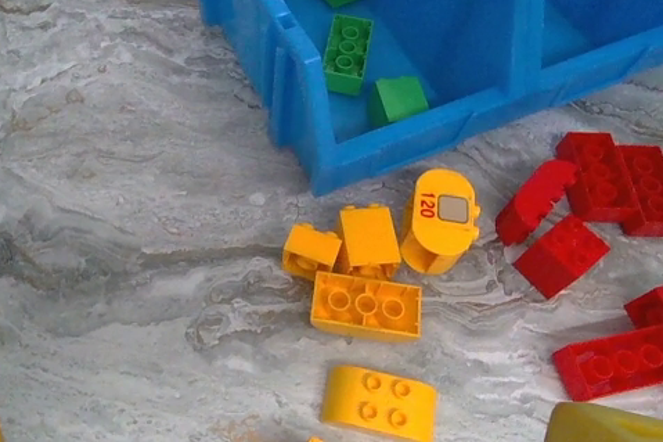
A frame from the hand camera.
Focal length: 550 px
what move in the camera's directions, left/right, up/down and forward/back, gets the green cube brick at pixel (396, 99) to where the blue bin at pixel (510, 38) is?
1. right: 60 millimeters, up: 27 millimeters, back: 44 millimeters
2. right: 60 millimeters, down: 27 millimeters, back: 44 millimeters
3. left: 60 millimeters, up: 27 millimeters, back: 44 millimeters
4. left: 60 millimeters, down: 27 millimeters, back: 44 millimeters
1. right: 60 millimeters, up: 27 millimeters, back: 44 millimeters
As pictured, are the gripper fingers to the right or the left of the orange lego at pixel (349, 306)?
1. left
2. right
1. left
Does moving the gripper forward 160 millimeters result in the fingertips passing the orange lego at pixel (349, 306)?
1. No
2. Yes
1. No
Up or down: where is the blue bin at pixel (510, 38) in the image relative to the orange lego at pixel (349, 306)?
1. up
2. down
1. up
